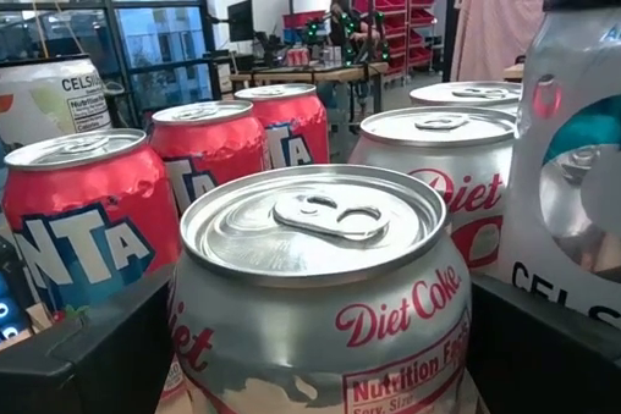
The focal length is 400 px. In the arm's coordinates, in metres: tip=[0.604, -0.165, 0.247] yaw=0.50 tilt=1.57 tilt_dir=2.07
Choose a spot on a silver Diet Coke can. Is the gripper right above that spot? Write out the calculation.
Silver Diet Coke can: pixel (317, 304)
Going straight down, the gripper lands at: (323, 283)
Gap right in the image ≈ -0.002 m
Gap up in the image ≈ -0.038 m
Image right, in the arm's axes = (cos(yaw), sin(yaw)) = (cos(0.50), sin(0.50)) = (0.878, 0.479)
Image up, in the arm's axes = (-sin(yaw), cos(yaw)) = (-0.479, 0.878)
Move = gap right × image right + gap up × image up = -0.002 × (0.878, 0.479) + (-0.038) × (-0.479, 0.878) = (0.016, -0.034) m
New position = tip + move = (0.604, -0.165) + (0.016, -0.034) = (0.620, -0.199) m
Distance to move = √(0.016² + (-0.034)²) = 0.038 m
Lined up (within 0.02 m)? 0.038 ≥ 0.02, so no
